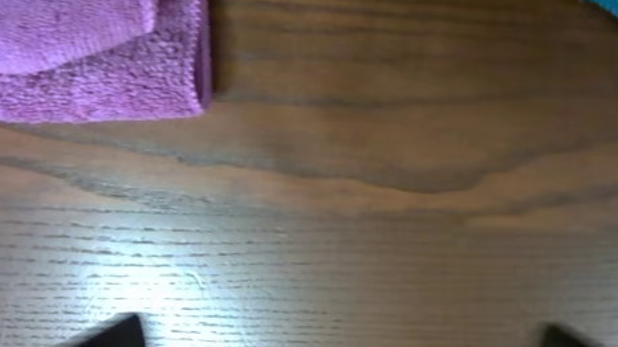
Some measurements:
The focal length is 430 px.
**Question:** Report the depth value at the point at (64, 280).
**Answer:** About 7.4 inches.

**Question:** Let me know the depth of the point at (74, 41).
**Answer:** The camera is 5.5 inches from the point at (74, 41).

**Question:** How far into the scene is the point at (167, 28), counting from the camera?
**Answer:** I'd estimate 6.0 inches.

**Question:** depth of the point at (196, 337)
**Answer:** The camera is 7.6 inches from the point at (196, 337).

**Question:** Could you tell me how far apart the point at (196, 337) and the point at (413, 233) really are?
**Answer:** Somewhere around 4.2 inches.

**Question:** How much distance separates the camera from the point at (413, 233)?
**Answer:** 7.3 inches from the camera.

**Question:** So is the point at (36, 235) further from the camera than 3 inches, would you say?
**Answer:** Yes

